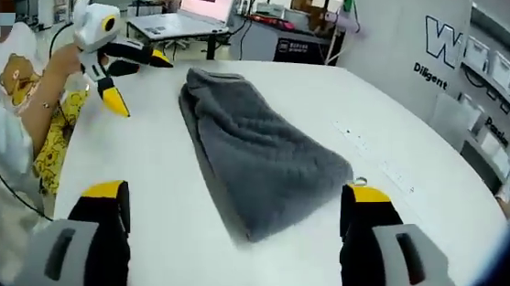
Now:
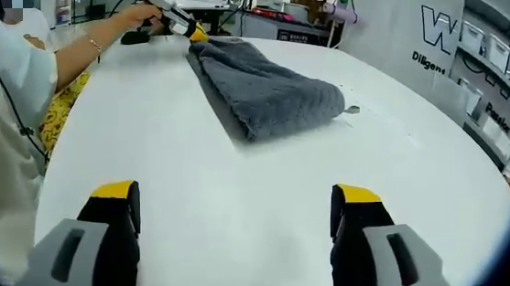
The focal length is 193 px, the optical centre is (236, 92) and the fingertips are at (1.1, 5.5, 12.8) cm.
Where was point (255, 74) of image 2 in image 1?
[256, 143]
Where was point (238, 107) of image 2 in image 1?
[238, 202]
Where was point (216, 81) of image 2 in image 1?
[212, 162]
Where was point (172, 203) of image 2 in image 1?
out of view
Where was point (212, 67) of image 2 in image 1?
[209, 135]
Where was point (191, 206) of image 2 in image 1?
out of view
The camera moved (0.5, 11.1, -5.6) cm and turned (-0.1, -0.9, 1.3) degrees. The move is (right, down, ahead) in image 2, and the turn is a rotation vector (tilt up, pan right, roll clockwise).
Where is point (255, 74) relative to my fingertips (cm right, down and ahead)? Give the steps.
In image 1: (256, 143)
Lens distortion: small
With the camera's turn undone = (256, 143) rotated by (0.1, 0.9, -1.3) degrees = (260, 142)
Parallax in y = 142 − 74 = 68 px
Pixels from centre = 142 − 92 = 50 px
Depth = (focal length × move down − pixels from centre × move ahead) / parallax = (193 × 11.1 − 50 × (-5.6)) / 68 = (2142.3 − (-280)) / 68 = 2422.3 / 68 = 35.6 cm
Right of the camera = (x − centre x) × depth / focal length = (255 − 236) × 35.6 / 193 = 3.5 cm
Down from the camera = (y − centre y) × depth / focal length = (74 − 92) × 35.6 / 193 = -3.3 cm
Offset = (right, down, depth) − fingertips = (3.5, -3.3, 35.6) − (1.1, 5.5, 12.8) = (2.4, -8.8, 22.8) cm
Would the fingertips close on that exact spot? no
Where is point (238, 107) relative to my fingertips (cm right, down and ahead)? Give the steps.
In image 1: (238, 202)
Lens distortion: too large to triangulate
Depth ≈ 24.2 cm
Right of the camera = (x − centre x) × depth / focal length = (238 − 236) × 24.2 / 193 = 0.3 cm
Down from the camera = (y − centre y) × depth / focal length = (107 − 92) × 24.2 / 193 = 1.9 cm
Offset = (right, down, depth) − fingertips = (0.3, 1.9, 24.2) − (1.1, 5.5, 12.8) = (-0.8, -3.6, 11.4) cm
Would the fingertips close on that exact spot? no
